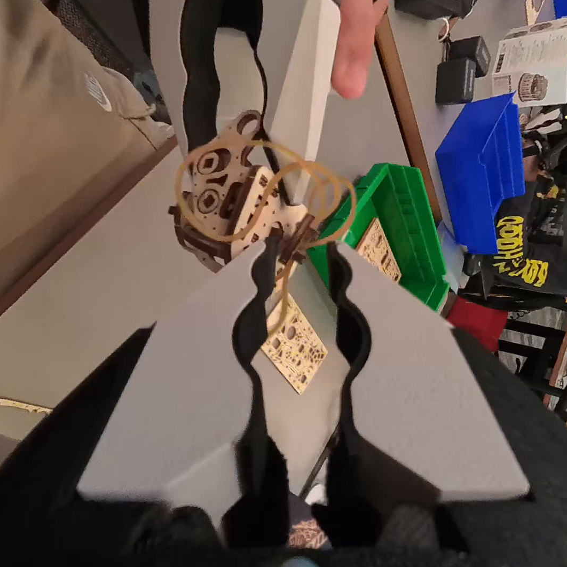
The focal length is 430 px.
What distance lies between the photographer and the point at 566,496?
0.196 feet

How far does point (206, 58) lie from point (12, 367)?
35.0cm

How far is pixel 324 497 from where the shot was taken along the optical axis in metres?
0.81

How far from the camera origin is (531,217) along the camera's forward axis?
1300 mm

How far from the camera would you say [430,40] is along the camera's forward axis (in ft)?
2.60

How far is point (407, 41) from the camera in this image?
2.425 feet

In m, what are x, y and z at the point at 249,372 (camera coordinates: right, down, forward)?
(-0.006, 0.018, 0.084)

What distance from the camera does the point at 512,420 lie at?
0.235ft

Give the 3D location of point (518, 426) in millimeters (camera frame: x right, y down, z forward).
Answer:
(40, 25, 70)

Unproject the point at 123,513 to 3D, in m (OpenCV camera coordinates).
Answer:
(-0.022, 0.033, 0.062)

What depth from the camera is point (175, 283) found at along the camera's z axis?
0.51m

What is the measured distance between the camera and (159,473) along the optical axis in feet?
0.22

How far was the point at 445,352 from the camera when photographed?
0.284ft
